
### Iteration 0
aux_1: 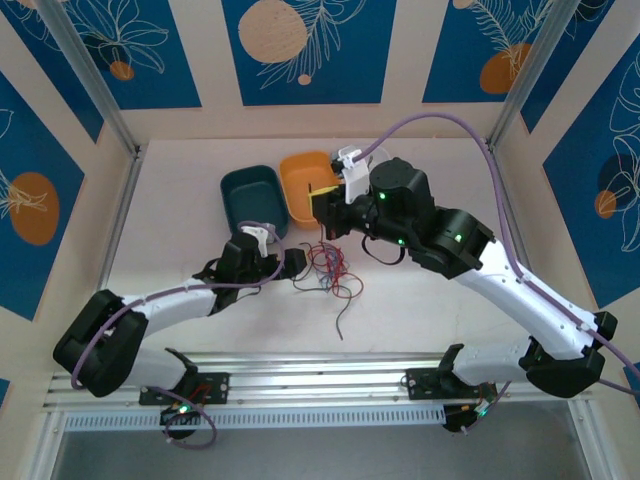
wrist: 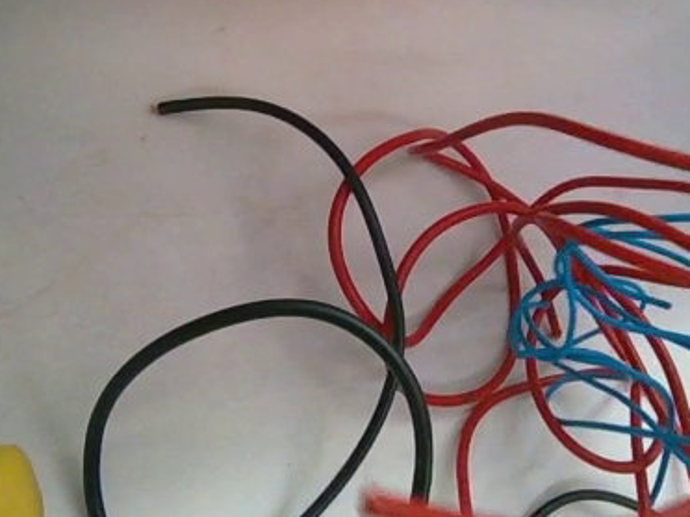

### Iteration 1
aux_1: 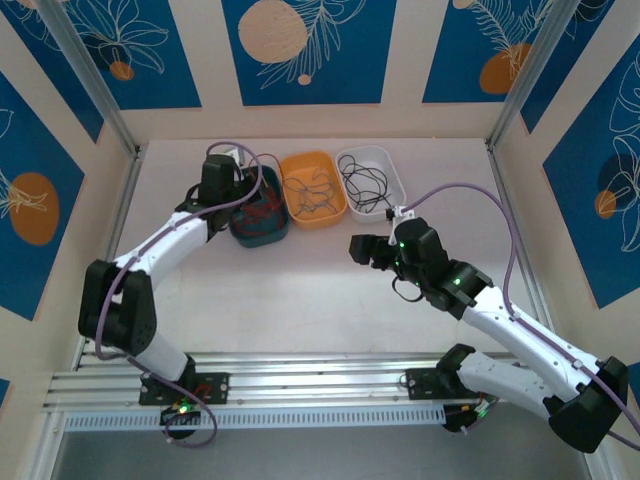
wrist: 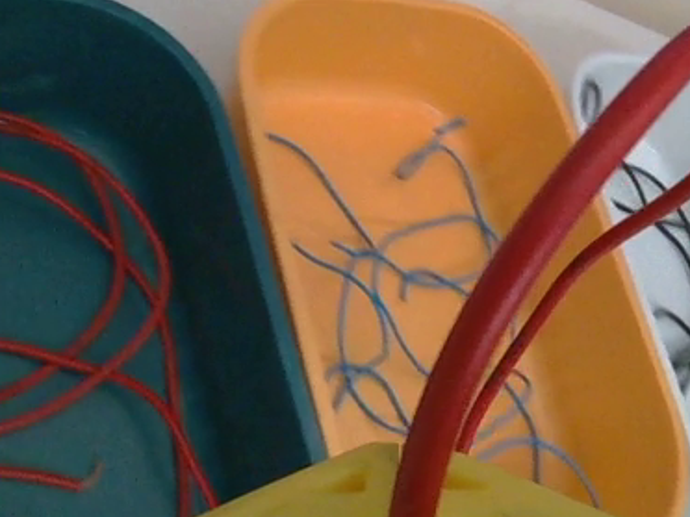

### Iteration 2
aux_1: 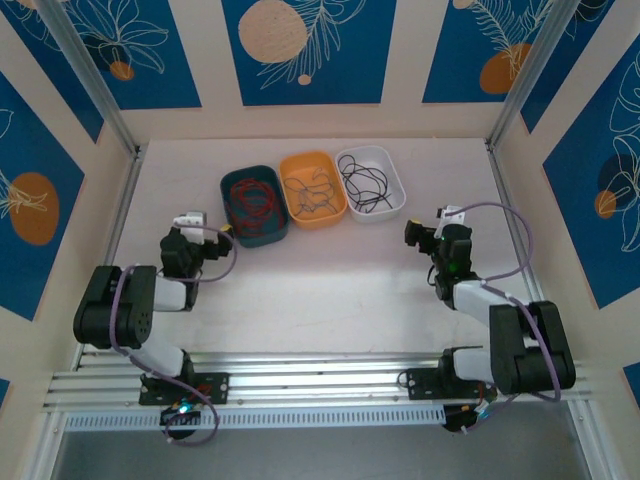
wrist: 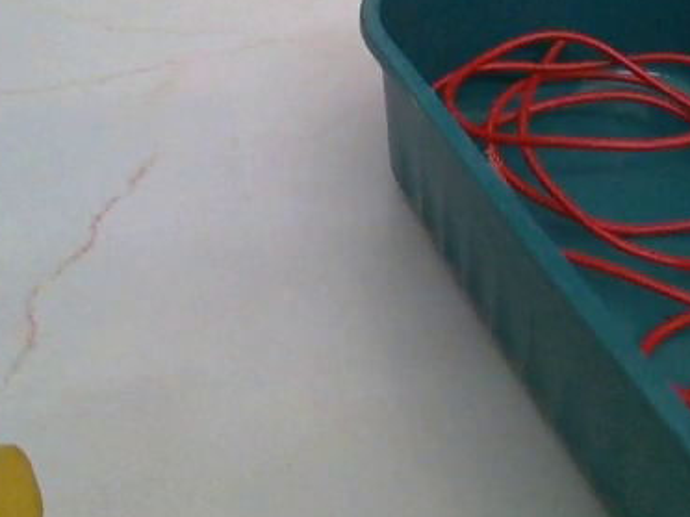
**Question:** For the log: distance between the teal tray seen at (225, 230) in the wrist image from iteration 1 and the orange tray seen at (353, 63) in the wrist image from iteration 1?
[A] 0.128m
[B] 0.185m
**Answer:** [A]

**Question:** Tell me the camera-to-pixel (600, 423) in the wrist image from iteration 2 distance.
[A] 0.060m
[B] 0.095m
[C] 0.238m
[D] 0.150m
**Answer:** [D]

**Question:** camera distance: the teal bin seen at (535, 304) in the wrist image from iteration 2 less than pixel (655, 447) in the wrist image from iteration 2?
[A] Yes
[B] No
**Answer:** [B]

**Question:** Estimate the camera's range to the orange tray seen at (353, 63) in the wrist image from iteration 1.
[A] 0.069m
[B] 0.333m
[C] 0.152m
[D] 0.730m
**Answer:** [B]

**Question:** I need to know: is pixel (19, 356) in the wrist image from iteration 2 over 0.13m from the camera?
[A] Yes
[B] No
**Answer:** [A]

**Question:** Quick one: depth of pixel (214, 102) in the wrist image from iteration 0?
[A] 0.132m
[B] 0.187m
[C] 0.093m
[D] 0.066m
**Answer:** [B]

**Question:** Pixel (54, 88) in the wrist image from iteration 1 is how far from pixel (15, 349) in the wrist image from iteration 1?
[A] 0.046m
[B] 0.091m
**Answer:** [B]

